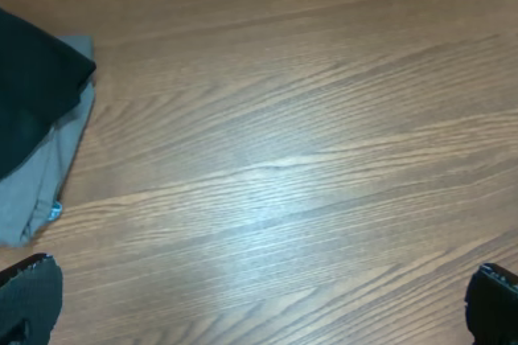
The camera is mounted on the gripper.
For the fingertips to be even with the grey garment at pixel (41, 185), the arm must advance 12.3 inches.
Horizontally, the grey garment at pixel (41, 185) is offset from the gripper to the left.
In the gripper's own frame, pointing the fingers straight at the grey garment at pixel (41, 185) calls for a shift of 9.6 inches to the left and 7.3 inches down.
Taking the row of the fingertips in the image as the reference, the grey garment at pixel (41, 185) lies above it.
